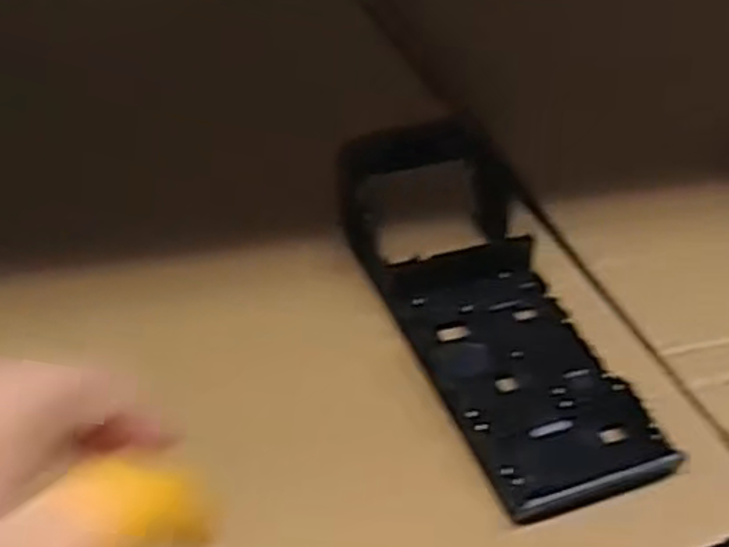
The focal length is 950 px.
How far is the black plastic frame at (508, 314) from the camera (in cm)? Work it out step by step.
Opposite edges: (373, 133), (604, 501)
Real size ≈ 19.4 cm
Apparent size = √((604 - 373)² + (501 - 133)²) = 434 px
Depth = focal length × real size / apparent size = 950 × 19.4 / 434 = 42.5 cm
